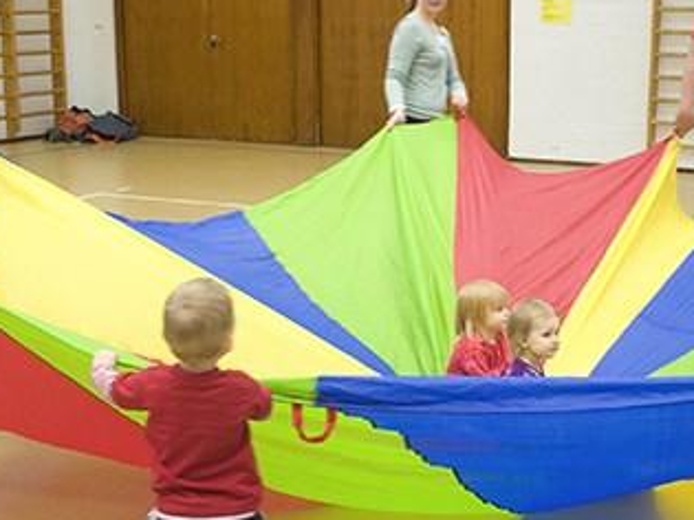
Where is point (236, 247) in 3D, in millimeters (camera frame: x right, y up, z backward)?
(-312, 33, -4277)

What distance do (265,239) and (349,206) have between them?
0.30 metres

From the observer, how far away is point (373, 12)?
10.9 meters

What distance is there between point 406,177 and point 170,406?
2133mm

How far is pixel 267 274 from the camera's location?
13.5 ft

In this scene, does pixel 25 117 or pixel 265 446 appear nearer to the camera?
pixel 265 446

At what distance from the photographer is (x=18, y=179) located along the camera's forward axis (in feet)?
13.7

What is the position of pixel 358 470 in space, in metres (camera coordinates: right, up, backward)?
(0.02, -0.41, -2.81)

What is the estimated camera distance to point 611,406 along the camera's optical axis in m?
2.55

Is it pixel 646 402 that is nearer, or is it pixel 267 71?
pixel 646 402

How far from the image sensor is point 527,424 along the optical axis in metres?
2.60

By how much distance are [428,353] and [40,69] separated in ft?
28.5

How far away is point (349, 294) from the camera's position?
405 cm

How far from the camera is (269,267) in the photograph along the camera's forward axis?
4166 mm

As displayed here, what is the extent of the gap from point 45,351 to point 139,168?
7.14 m

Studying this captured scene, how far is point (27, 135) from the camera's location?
11.8 metres

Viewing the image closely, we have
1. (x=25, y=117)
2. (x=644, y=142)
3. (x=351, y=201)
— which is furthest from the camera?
(x=25, y=117)

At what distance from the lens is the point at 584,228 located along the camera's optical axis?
14.2ft

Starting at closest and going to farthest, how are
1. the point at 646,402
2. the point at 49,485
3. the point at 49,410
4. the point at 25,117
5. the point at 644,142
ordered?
the point at 646,402 < the point at 49,410 < the point at 49,485 < the point at 644,142 < the point at 25,117

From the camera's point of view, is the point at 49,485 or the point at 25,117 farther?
the point at 25,117

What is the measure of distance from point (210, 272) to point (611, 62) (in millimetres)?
6544

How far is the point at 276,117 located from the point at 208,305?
9.08m

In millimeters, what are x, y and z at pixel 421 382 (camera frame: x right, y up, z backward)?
(137, -224, -2613)
